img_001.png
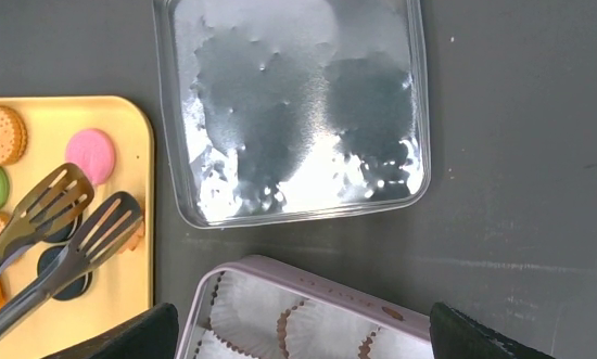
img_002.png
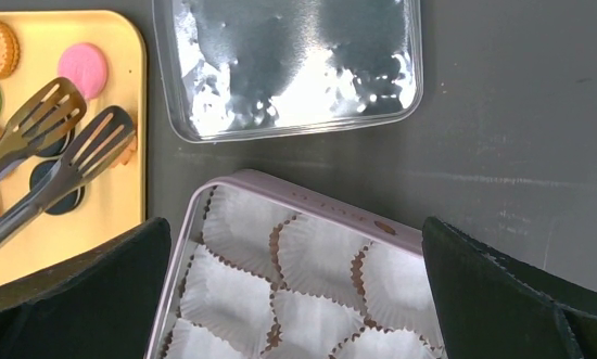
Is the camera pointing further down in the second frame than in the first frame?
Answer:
Yes.
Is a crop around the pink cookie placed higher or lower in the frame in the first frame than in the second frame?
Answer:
Lower.
